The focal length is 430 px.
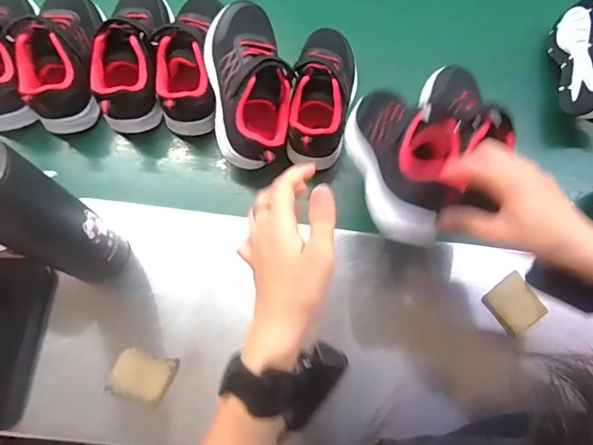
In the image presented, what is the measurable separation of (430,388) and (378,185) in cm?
30.6

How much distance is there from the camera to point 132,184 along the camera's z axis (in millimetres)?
608

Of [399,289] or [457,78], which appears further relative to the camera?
[399,289]

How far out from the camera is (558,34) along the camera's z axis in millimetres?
553

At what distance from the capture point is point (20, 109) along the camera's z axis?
0.568 m

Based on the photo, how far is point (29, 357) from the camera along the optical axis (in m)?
0.476

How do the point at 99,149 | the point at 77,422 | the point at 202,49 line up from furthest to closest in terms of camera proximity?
the point at 99,149 → the point at 202,49 → the point at 77,422

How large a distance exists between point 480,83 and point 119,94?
0.472 meters

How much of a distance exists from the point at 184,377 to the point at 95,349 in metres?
0.110

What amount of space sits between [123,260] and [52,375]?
0.428 ft

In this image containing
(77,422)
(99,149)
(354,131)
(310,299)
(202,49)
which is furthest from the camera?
(99,149)

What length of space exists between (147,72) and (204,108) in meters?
0.073

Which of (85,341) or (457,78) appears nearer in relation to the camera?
(457,78)

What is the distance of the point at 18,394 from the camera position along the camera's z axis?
1.509 feet

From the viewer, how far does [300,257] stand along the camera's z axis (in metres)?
0.327

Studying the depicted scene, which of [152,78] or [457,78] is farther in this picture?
[152,78]

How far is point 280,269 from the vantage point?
1.074 feet

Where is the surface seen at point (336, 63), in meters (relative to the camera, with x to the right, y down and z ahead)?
(0.053, -0.198, 0.533)

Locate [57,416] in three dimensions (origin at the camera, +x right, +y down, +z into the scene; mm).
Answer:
(-232, 194, 474)

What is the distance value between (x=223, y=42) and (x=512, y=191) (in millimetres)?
372

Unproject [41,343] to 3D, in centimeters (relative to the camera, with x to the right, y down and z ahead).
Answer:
(-25.3, 12.3, 48.6)

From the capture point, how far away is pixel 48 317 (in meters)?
0.493

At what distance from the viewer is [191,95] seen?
1.698 ft
